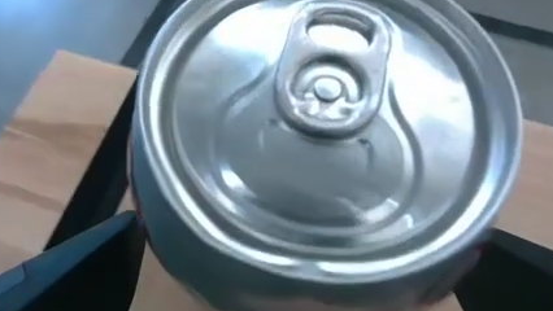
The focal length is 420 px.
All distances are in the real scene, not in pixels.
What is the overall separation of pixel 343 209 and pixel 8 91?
156.2 cm

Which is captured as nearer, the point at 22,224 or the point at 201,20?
the point at 201,20

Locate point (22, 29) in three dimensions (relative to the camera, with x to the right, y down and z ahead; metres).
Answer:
(-0.910, -0.454, 1.448)

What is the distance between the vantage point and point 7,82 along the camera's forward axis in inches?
53.22

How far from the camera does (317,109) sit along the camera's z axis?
79 millimetres

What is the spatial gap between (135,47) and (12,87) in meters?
0.426

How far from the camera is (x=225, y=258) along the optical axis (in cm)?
7.1

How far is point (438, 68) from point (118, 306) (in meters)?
0.084

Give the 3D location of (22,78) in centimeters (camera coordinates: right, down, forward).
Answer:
(-85.2, -25.9, 135.7)

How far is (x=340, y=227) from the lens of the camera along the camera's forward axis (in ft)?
0.244

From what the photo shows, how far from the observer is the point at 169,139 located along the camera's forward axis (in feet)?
0.254

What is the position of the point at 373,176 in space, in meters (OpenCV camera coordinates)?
(0.017, 0.004, 0.078)

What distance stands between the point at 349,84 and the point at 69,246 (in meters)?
0.064

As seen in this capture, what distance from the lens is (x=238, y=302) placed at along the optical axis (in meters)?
0.076

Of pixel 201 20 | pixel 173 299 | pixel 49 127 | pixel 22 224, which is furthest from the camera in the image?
pixel 49 127

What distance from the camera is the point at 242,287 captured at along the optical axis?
2.88 inches

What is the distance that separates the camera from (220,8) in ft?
0.288

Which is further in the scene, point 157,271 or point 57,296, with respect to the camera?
point 157,271

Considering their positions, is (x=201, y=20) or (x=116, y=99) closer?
(x=201, y=20)

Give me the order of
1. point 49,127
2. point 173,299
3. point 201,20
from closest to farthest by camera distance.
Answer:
1. point 201,20
2. point 173,299
3. point 49,127

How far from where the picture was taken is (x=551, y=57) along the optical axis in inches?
56.96

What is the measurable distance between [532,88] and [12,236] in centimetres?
150.5
